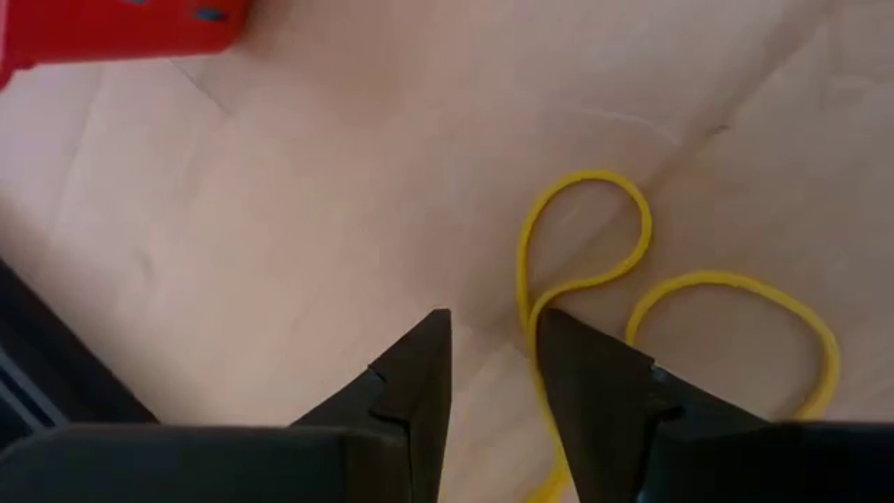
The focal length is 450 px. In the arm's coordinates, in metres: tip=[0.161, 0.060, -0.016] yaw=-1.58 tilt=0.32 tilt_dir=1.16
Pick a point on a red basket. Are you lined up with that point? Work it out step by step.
Red basket: pixel (53, 30)
Spot straight below the gripper: (493, 333)
Offset right in the image ≈ -0.069 m
Offset up in the image ≈ 0.064 m
Image right, in the arm's axes = (cos(yaw), sin(yaw)) = (cos(-1.58), sin(-1.58)) = (-0.009, -1.000)
Image up, in the arm's axes = (-sin(yaw), cos(yaw)) = (1.000, -0.009)
Move = offset right * image right + offset up * image up = -0.069 * (-0.009, -1.000) + 0.064 * (1.000, -0.009) = (0.065, 0.068) m
New position = tip + move = (0.161, 0.060) + (0.065, 0.068) = (0.226, 0.128) m
Distance to move = sqrt(0.065^2 + 0.068^2) = 0.094 m
Lined up (within 0.02 m)? 0.094 >= 0.02, so no
